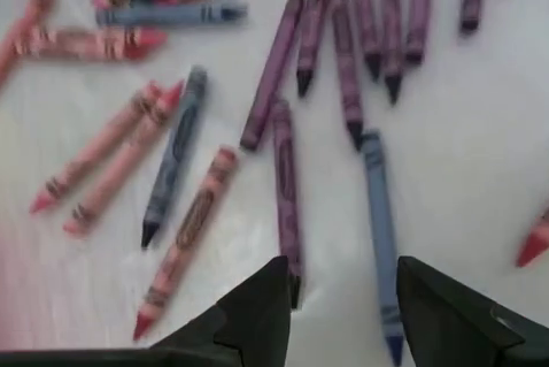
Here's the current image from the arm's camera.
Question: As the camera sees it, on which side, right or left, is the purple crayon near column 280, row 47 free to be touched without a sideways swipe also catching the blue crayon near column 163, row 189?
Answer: Right.

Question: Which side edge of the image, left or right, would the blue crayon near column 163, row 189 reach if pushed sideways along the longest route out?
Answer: Right.

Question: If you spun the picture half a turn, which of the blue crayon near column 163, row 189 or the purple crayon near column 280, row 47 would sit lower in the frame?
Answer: The purple crayon.

